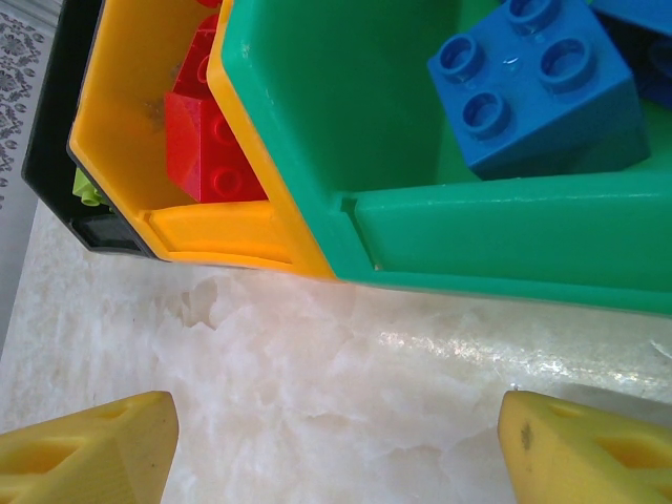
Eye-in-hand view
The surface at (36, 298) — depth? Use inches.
19.8
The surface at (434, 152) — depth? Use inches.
5.1
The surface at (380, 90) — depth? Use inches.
4.3
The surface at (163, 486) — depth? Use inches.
3.5
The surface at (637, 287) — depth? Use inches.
2.7
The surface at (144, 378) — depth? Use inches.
10.3
